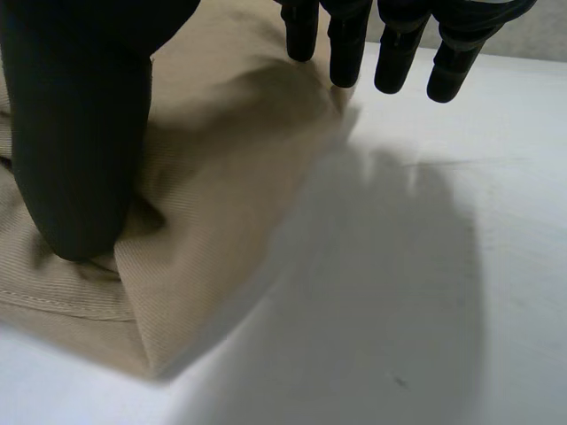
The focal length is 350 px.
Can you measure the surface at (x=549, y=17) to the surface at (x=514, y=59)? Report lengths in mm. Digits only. 69
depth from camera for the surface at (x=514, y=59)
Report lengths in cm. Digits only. 53.4
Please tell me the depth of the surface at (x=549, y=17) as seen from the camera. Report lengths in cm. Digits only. 51.4
